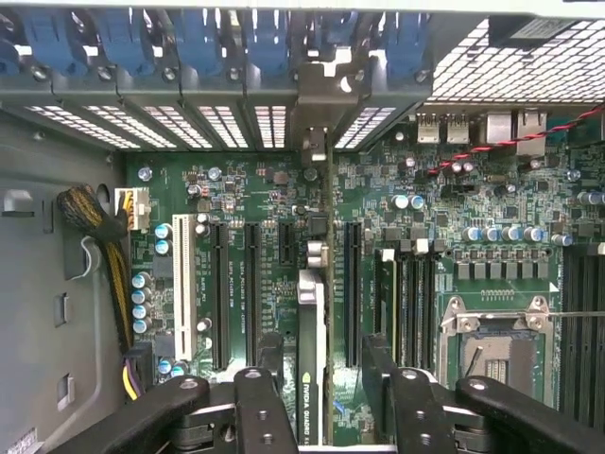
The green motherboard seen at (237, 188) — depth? The camera is 0.229 m from the green motherboard seen at (237, 188).
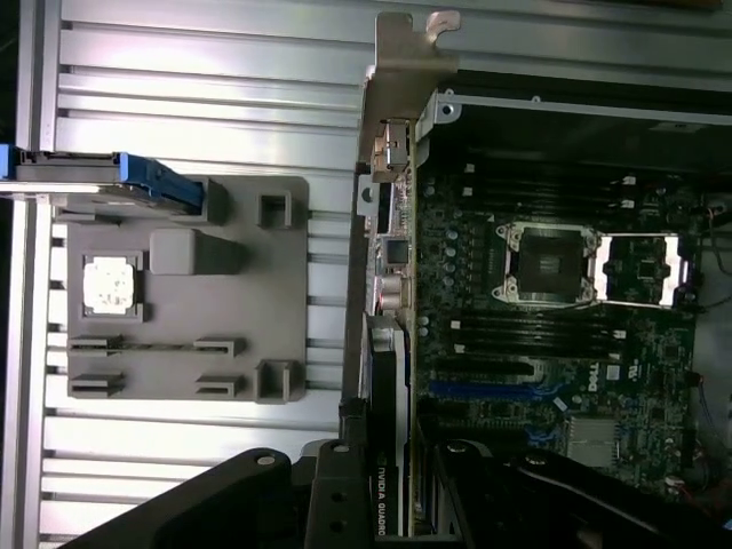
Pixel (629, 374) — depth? The camera is 0.412 m from pixel (629, 374).
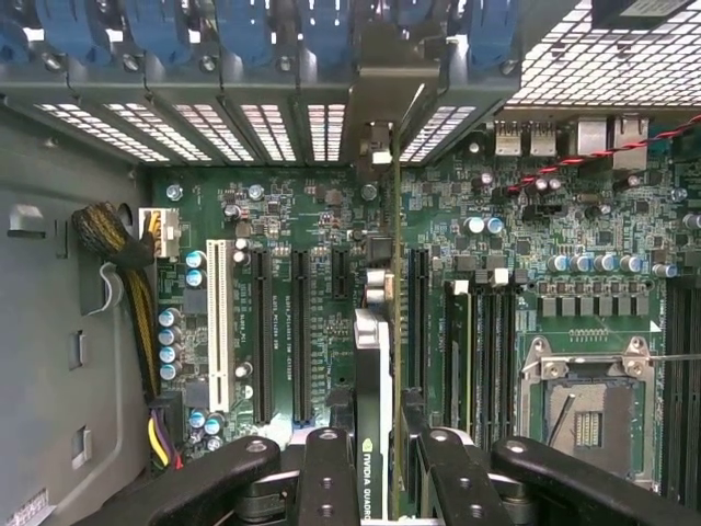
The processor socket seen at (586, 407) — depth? The camera is 0.234 m from the processor socket seen at (586, 407).
